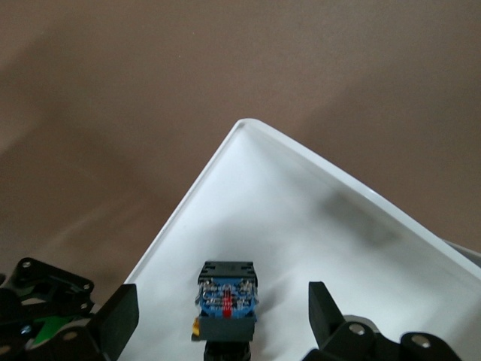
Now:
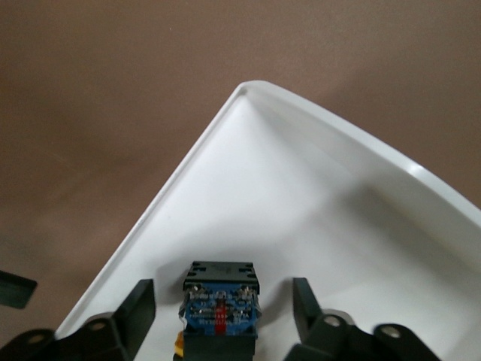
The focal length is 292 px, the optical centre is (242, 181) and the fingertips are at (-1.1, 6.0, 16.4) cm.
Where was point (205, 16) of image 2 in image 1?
[210, 43]
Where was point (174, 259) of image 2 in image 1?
[191, 258]
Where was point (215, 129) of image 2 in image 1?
[219, 156]
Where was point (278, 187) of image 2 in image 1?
[272, 200]
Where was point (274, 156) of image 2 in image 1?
[269, 175]
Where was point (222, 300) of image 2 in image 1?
[228, 291]
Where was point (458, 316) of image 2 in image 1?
[426, 302]
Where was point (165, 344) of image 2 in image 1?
[185, 327]
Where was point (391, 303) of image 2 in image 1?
[367, 294]
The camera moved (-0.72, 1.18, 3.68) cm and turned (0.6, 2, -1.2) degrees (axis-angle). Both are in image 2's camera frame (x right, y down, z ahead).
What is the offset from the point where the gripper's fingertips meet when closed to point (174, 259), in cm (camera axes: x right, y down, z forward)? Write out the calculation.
Match in image 1: (191, 258)
Lens distortion: small
With the camera's turn undone = (191, 258) rotated by (-0.6, -2, 1.2) degrees = (179, 261)
Shift in x = 179 - 174 = 5 px, too small to triangulate
Depth ≈ 16.6 cm
Right of the camera = (x - centre x) × depth / focal length = (174 - 242) × 16.6 / 292 = -3.9 cm
Down from the camera = (y - centre y) × depth / focal length = (259 - 181) × 16.6 / 292 = 4.4 cm
Offset = (right, down, depth) - fingertips = (-3.9, 4.4, 16.6) - (-1.1, 6.0, 16.4) = (-2.8, -1.6, 0.2) cm
Between the fingers? maybe
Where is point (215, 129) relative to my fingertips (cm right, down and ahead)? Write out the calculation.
Match in image 1: (219, 156)
Lens distortion: small
With the camera's turn undone = (219, 156) rotated by (-0.6, -2, 1.2) degrees = (209, 158)
Shift in y = 158 - 129 = 29 px
Pixels from centre = 158 - 181 = -23 px
Depth = (focal length × move down - pixels from centre × move ahead) / shift = (292 × 1.18 - (-23) × 3.68) / 29 = (344.56 - (-84.64)) / 29 = 429.2 / 29 = 14.8 cm
Right of the camera = (x - centre x) × depth / focal length = (215 - 242) × 14.8 / 292 = -1.4 cm
Down from the camera = (y - centre y) × depth / focal length = (129 - 181) × 14.8 / 292 = -2.6 cm
Offset = (right, down, depth) - fingertips = (-1.4, -2.6, 14.8) - (-1.1, 6.0, 16.4) = (-0.3, -8.6, -1.6) cm
Between the fingers? no
